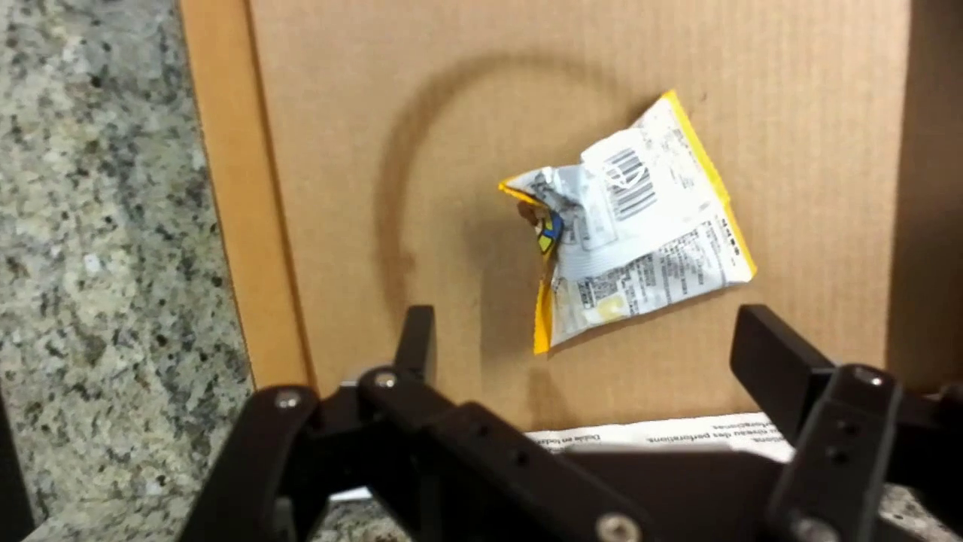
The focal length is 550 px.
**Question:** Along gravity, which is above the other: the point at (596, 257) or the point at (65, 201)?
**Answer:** The point at (596, 257).

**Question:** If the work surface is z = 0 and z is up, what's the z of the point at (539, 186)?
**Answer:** ~2.9 cm.

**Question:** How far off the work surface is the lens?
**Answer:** ~25.6 cm.

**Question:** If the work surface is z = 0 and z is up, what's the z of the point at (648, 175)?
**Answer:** ~3.2 cm.

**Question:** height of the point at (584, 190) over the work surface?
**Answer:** ~4.0 cm.

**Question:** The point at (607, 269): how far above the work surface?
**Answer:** ~3.4 cm.

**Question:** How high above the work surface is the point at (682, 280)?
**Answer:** ~2.0 cm.

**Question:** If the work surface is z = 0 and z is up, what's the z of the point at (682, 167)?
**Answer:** ~2.1 cm.

